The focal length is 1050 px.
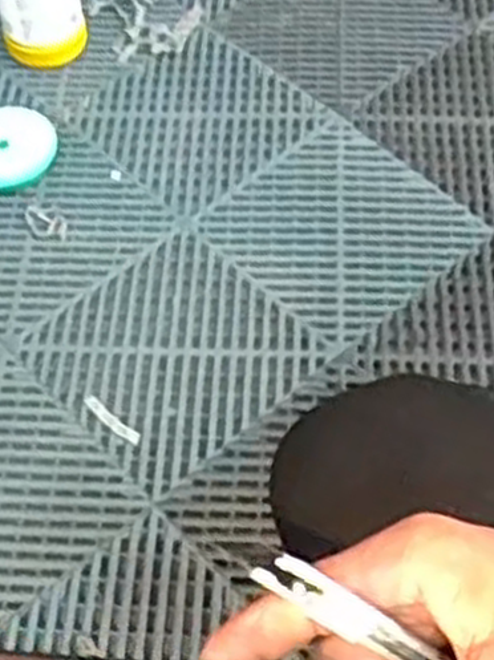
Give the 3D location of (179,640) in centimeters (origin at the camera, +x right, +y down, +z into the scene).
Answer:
(-4.7, 22.0, 73.6)

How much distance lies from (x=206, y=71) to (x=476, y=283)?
1.178 ft

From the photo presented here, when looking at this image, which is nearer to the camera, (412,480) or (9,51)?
(412,480)

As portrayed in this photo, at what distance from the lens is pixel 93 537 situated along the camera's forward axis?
77.5 centimetres

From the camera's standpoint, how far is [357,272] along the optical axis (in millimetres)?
910

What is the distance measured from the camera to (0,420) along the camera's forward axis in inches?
32.69

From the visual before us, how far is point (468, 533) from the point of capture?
1.045ft

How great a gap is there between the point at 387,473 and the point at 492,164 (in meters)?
0.60

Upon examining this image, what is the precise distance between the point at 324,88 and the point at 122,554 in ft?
1.67

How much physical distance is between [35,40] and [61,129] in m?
0.10

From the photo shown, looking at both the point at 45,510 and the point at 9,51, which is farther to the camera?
the point at 9,51

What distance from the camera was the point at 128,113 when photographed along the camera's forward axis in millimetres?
1024

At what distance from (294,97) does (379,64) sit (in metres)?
0.10

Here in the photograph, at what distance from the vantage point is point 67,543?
772 mm

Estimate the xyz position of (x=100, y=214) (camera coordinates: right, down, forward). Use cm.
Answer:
(-13.3, -10.4, 95.1)

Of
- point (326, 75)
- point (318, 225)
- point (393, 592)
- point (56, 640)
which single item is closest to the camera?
point (393, 592)

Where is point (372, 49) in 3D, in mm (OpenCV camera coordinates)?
(127, -283, 1068)

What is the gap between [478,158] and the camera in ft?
3.22

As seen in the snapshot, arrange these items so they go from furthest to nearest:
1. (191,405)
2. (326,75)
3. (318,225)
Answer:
(326,75)
(318,225)
(191,405)

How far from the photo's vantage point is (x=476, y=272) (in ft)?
2.99

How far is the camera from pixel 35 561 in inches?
30.13

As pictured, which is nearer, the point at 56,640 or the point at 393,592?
the point at 393,592

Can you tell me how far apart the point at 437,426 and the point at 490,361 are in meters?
0.41
